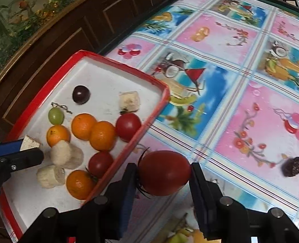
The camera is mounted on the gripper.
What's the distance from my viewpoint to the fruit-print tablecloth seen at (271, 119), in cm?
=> roughly 17.5 cm
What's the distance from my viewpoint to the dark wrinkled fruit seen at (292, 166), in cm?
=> roughly 13.2 cm
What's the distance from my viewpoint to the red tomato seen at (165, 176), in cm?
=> roughly 10.0 cm
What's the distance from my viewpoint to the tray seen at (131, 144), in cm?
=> roughly 18.4 cm
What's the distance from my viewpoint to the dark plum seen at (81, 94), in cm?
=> roughly 23.8 cm
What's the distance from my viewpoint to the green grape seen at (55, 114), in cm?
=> roughly 23.2 cm
